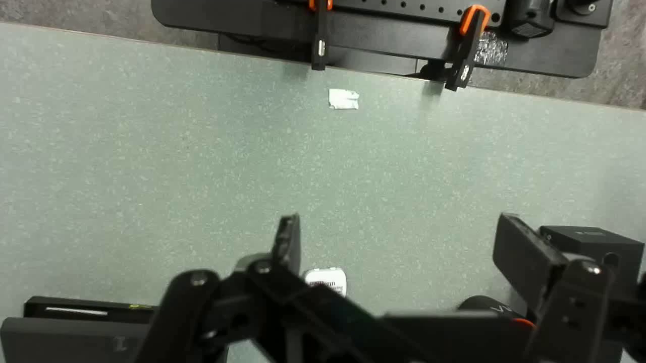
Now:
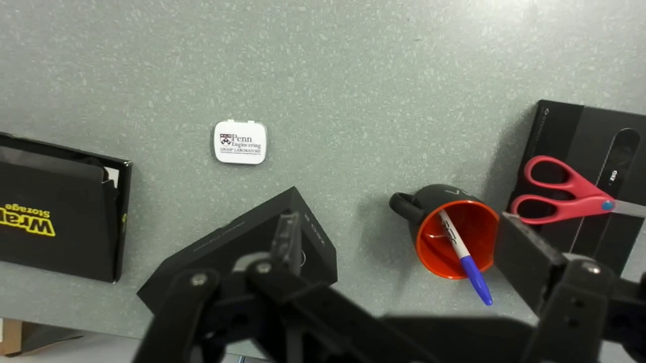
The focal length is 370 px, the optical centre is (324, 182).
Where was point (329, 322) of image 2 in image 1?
on the gripper
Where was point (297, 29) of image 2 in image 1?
[365, 196]
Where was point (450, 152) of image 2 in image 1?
[483, 270]
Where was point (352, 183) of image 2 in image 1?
[411, 304]
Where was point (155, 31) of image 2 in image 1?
[255, 208]
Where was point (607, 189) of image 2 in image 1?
hidden
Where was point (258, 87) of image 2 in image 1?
[336, 241]
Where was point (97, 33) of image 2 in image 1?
[207, 214]
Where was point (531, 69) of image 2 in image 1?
[532, 206]
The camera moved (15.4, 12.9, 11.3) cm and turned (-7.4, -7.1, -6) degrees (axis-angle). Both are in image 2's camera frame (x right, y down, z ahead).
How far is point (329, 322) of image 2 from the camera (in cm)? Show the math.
Same point in image 1: it moves with the camera, so can't triangulate
Estimated depth ~ 8.4 cm
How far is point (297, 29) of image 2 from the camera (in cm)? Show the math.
Same point in image 1: (365, 196)
Lens distortion: small
Without the rotation = (365, 196) rotated by (7.4, 7.1, 6) degrees = (413, 155)
Disparity in y = 155 - 29 = 126 px
Pixels from centre = 155 - 182 = -27 px
Depth = (focal length * move down - pixels from centre * move ahead) / disparity = (370 * 12.9 - (-27) * 11.3) / 126 = (4773 - (-305.1)) / 126 = 5078.1 / 126 = 40.3 cm
